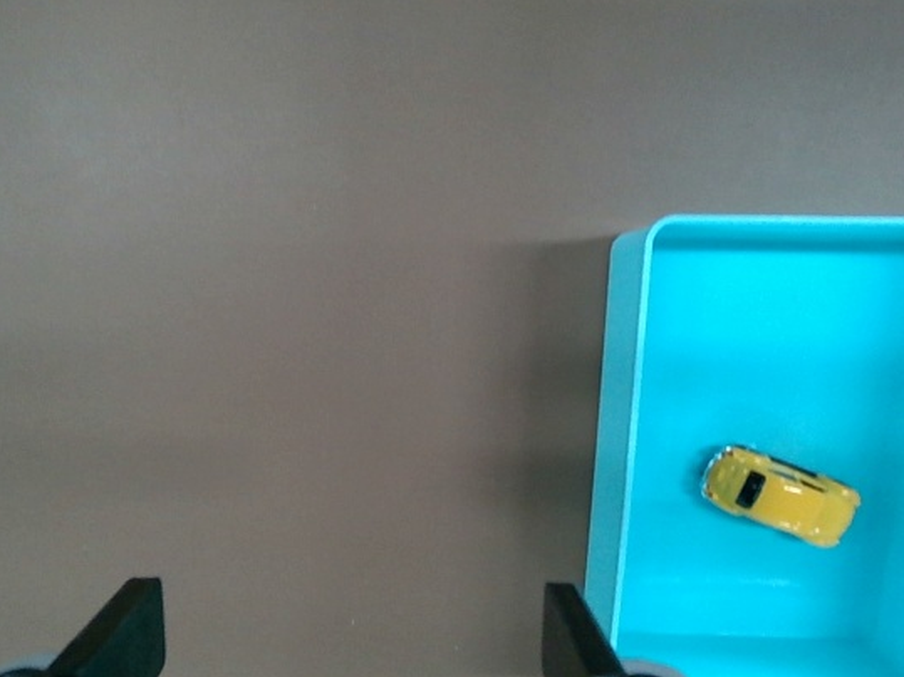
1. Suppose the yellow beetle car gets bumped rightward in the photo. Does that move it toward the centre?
No
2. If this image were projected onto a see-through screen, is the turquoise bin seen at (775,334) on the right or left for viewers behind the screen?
Left
